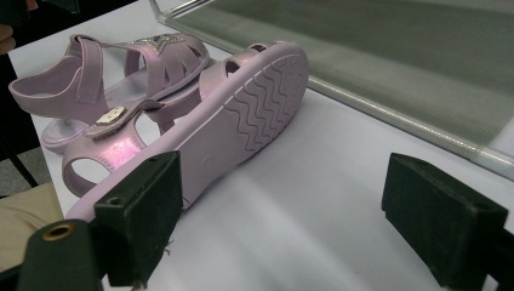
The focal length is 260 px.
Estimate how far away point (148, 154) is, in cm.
12.9
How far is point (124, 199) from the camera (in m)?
0.065
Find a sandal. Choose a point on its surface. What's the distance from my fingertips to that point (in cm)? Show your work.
Where the fingertips would meet: pixel (277, 165), depth ≈ 11.2 cm
Sandal: pixel (61, 102), depth ≈ 20.9 cm
Forward = object depth - fingertip depth = 20.9 - 11.2 = 9.7 cm
Right of the fingertips ≈ -16.5 cm
Down from the fingertips ≈ -4.3 cm
Distance = sqrt(forward^2 + right^2 + down^2) = sqrt(9.7^2 + (-16.5)^2 + (-4.3)^2) = 19.6 cm
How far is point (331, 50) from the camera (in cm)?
26.3
